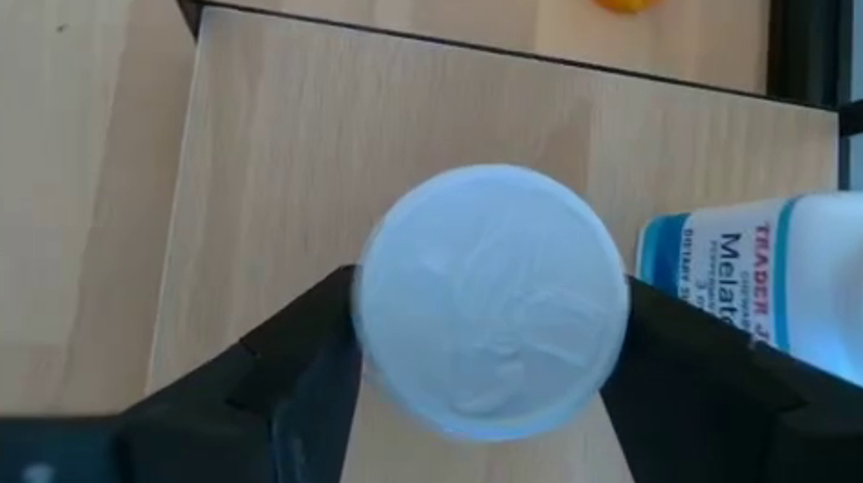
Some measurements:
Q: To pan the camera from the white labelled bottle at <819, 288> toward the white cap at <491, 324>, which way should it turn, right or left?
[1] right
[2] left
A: 2
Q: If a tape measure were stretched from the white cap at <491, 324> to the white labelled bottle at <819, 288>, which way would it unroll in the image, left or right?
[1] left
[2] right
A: 2
